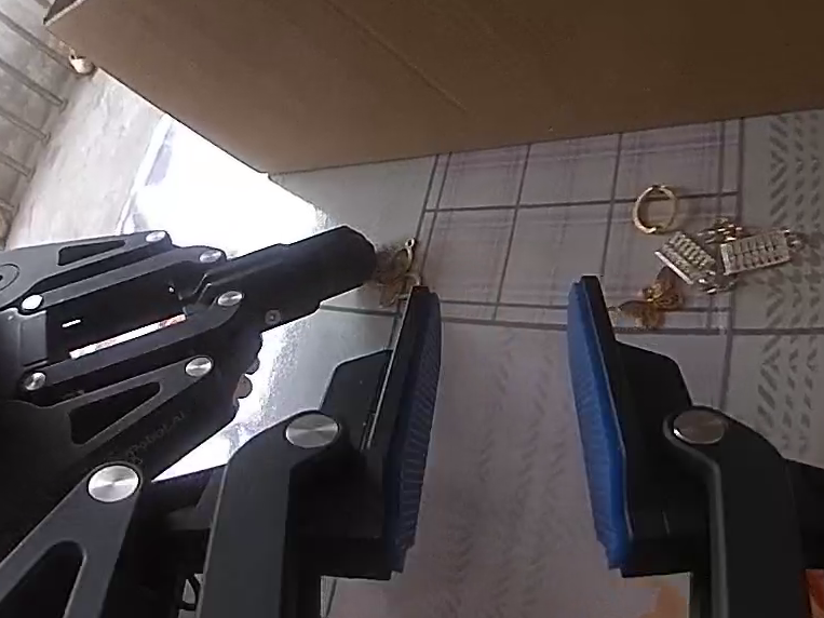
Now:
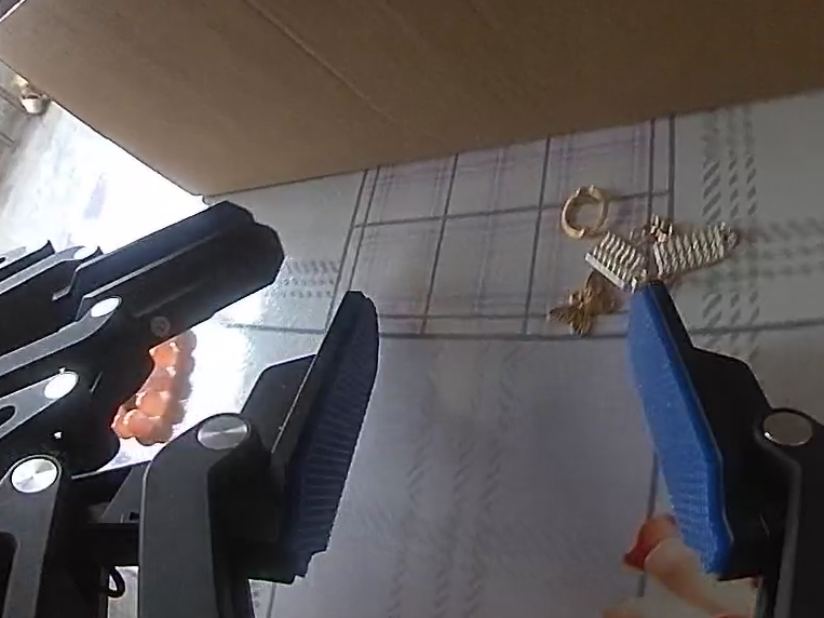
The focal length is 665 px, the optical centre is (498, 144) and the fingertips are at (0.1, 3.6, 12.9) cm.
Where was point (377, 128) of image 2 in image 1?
[450, 116]
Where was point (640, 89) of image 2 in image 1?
[709, 90]
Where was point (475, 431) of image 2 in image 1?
[543, 417]
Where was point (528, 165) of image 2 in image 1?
[601, 159]
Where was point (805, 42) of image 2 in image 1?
out of view
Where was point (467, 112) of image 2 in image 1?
[539, 105]
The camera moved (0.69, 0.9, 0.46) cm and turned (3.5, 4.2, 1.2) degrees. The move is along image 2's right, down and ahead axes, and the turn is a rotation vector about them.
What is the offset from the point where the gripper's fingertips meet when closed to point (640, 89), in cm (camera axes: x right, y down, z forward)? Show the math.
Match in image 1: (709, 90)
Lens distortion: small
Without the rotation = (709, 90) rotated by (-3.5, -4.2, -1.2) degrees = (655, 128)
Disparity in y = 128 - 89 = 39 px
Pixels from centre = 128 - 144 = -16 px
Depth = (focal length × move down - pixels from centre × move ahead) / disparity = (665 × 0.9 - (-16) × 0.46) / 39 = (598.5 - (-7.36)) / 39 = 605.86 / 39 = 15.5 cm
Right of the camera = (x - centre x) × depth / focal length = (640 - 498) × 15.5 / 665 = 3.3 cm
Down from the camera = (y - centre y) × depth / focal length = (89 - 144) × 15.5 / 665 = -1.3 cm
From the fingertips = (right, down, depth) - fingertips = (3.3, -1.3, 15.5) - (0.1, 3.6, 12.9) = (3.2, -4.9, 2.6) cm
Would closing now pinch that exact spot? no
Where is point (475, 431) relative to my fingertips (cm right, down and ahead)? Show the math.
Match in image 1: (543, 417)
Lens distortion: large, but it has little effect on this depth
Without the rotation = (543, 417) rotated by (-3.5, -4.2, -1.2) degrees = (501, 464)
Disparity in y = 464 - 431 = 33 px
Pixels from centre = 464 - 144 = 320 px
Depth = (focal length × move down - pixels from centre × move ahead) / disparity = (665 × 0.9 - 320 × 0.46) / 33 = (598.5 - 147.2) / 33 = 451.3 / 33 = 13.7 cm
Right of the camera ≈ -0.5 cm
Down from the camera ≈ 6.3 cm
From the fingertips = (right, down, depth) - fingertips = (-0.5, 6.3, 13.7) - (0.1, 3.6, 12.9) = (-0.6, 2.7, 0.8) cm
Would closing now pinch that exact spot? no
